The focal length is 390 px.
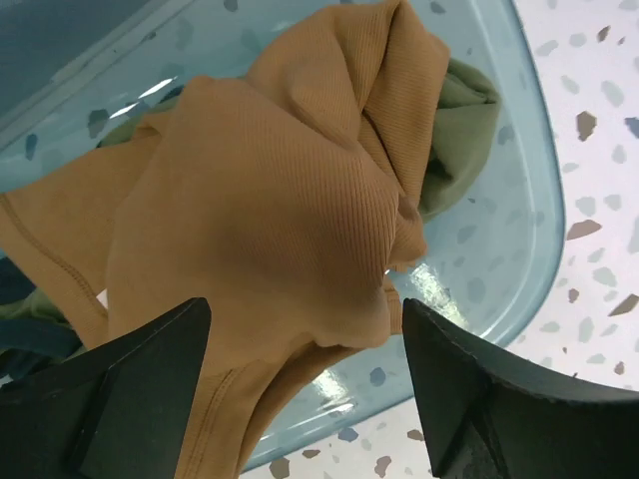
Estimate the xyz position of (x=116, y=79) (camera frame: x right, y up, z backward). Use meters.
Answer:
(-0.128, 0.100, -0.236)

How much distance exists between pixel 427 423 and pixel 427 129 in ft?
0.416

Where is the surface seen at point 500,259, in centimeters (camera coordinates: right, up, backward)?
(12.6, -1.2, -28.0)

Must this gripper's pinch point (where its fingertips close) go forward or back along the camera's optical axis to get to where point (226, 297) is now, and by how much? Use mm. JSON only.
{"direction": "forward", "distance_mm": 36}

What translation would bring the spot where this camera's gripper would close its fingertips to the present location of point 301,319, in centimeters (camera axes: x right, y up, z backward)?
(-0.4, -1.2, -3.7)

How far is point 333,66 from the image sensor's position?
17.5cm

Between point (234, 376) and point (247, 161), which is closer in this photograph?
point (247, 161)

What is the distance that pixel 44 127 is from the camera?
0.777 ft

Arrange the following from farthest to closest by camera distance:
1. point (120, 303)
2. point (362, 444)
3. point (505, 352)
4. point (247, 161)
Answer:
point (362, 444)
point (120, 303)
point (247, 161)
point (505, 352)

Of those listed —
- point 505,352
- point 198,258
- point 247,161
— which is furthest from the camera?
point 198,258

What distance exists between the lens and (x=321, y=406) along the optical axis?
289 mm

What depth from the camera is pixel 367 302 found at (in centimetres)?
16.4

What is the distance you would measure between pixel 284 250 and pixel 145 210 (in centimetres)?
7.4

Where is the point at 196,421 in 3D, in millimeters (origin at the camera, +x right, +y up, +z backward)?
(-74, -102, -221)

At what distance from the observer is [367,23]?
175 mm

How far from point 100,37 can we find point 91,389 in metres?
0.237

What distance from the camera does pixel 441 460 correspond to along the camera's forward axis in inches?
3.95

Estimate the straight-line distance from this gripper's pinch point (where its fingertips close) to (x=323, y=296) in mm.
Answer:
23

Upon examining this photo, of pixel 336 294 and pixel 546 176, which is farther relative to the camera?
pixel 546 176

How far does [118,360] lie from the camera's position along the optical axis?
85mm

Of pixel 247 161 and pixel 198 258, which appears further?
pixel 198 258

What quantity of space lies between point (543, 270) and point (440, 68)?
7.21 inches

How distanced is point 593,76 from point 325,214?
0.774 feet

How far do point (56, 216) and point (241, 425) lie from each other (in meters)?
0.167

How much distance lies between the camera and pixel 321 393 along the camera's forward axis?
0.941 ft

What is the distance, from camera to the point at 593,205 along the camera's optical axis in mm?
279

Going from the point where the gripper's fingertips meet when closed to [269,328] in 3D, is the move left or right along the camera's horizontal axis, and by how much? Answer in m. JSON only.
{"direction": "left", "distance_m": 0.020}
